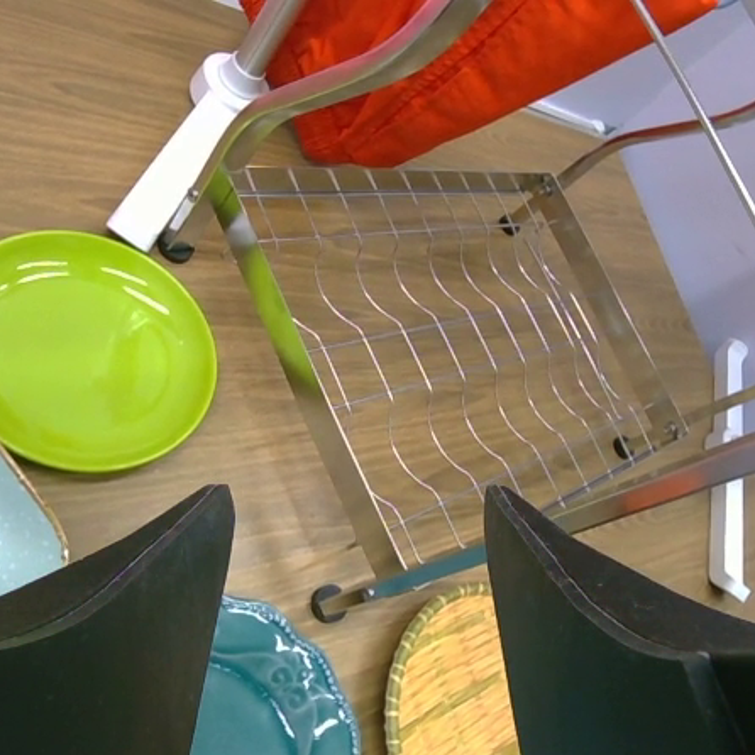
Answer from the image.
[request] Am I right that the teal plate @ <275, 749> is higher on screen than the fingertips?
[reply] Nope.
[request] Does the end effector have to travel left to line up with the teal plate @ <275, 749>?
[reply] Yep.
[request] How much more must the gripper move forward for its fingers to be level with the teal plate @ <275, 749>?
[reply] 10 millimeters.
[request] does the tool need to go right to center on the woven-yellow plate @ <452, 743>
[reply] Yep.
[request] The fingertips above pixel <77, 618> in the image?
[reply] Yep.
